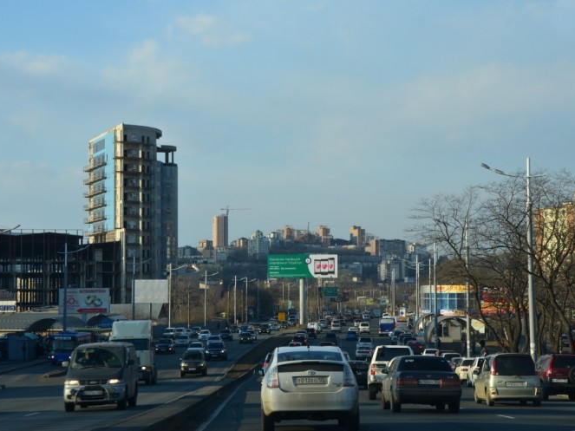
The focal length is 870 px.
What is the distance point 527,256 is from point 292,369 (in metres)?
31.9

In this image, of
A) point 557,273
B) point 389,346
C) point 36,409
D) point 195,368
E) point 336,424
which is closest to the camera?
point 336,424

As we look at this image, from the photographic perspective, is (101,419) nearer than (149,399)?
Yes

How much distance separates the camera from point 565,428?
1856cm

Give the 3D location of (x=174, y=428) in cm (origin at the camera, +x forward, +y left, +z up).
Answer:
(1917, 250, -473)

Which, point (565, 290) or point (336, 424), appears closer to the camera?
point (336, 424)

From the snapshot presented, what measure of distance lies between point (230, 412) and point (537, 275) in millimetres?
20712

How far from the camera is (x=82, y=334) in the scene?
68709 mm

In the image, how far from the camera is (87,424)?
2041 centimetres

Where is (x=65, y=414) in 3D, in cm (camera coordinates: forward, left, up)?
(2528, 649, -583)

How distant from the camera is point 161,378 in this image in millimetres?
52231

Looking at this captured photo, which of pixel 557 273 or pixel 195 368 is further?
pixel 195 368

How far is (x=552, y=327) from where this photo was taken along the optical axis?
45.1 meters

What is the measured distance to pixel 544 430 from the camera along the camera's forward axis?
18.1 meters

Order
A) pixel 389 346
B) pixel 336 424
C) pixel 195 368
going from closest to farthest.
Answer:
pixel 336 424, pixel 389 346, pixel 195 368

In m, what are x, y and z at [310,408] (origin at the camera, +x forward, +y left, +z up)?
(16.17, -0.44, -3.62)

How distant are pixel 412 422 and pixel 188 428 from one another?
529 centimetres

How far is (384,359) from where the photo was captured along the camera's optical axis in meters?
33.1

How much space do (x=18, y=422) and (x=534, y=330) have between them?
25.7 meters

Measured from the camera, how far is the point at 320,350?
56.8 feet

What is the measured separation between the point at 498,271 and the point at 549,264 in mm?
2809

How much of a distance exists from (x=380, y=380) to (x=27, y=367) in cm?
4240

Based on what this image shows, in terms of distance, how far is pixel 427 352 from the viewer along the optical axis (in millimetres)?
58368
